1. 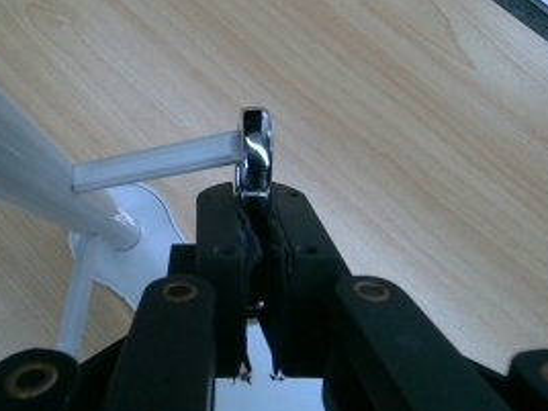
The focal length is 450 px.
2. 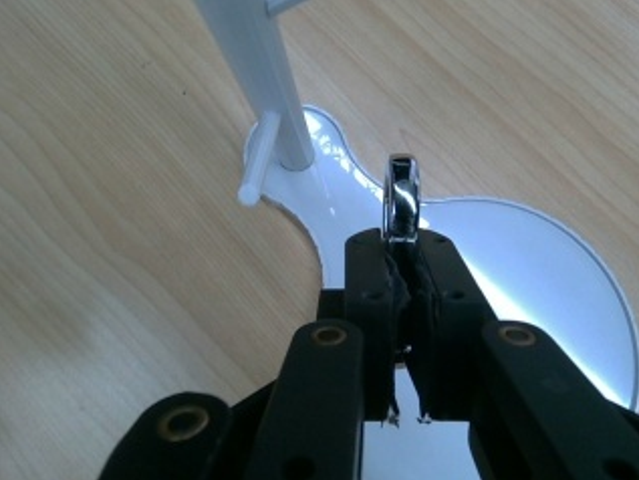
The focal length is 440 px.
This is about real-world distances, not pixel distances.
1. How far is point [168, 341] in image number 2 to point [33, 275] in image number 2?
Approx. 8.9 cm
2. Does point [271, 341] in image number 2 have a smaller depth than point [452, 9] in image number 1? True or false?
True
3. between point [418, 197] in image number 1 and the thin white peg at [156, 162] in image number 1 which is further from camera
Point [418, 197] in image number 1
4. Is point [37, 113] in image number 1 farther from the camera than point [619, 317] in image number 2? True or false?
True
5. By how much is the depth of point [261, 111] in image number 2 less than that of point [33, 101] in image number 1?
8.1 cm
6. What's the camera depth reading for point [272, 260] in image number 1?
Approx. 8.8 cm
